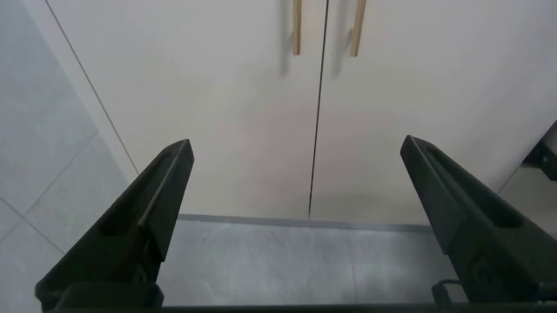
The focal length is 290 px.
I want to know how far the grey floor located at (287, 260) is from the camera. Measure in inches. Around 29.4 in.
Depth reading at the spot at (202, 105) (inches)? Around 18.9 in.
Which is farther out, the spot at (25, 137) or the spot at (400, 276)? The spot at (400, 276).
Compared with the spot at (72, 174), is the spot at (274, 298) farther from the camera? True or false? True.
